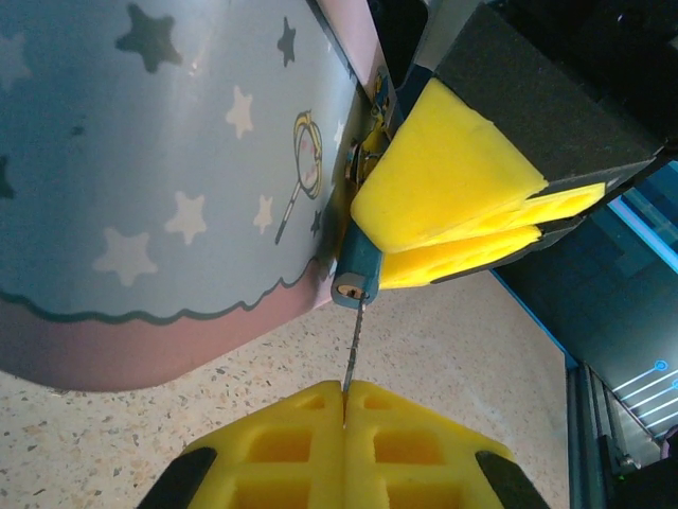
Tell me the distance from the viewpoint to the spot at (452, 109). 9.5 cm
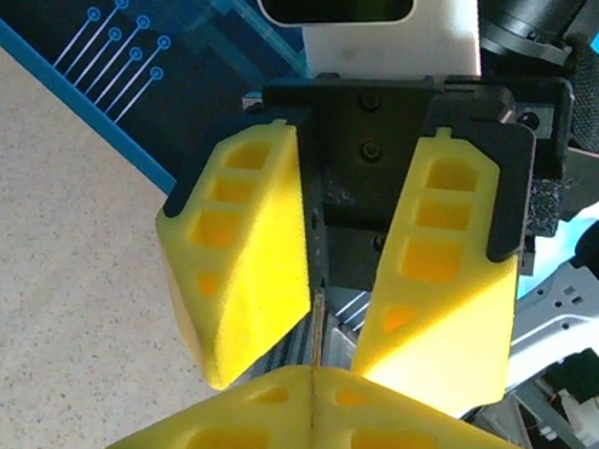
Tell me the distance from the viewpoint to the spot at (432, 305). 10.1 cm
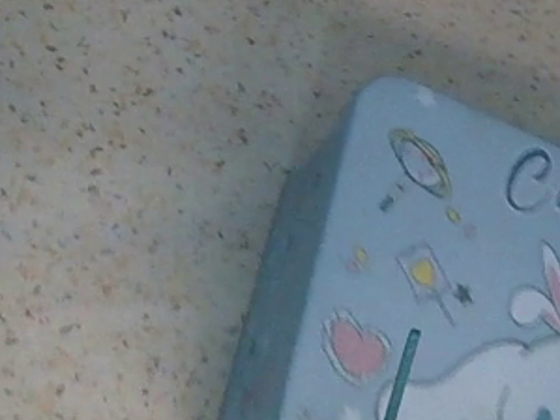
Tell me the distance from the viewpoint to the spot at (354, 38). 29.9 cm
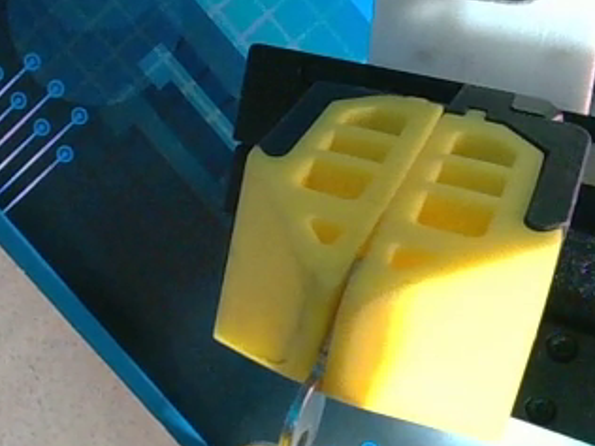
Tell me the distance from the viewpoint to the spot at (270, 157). 12.1 cm
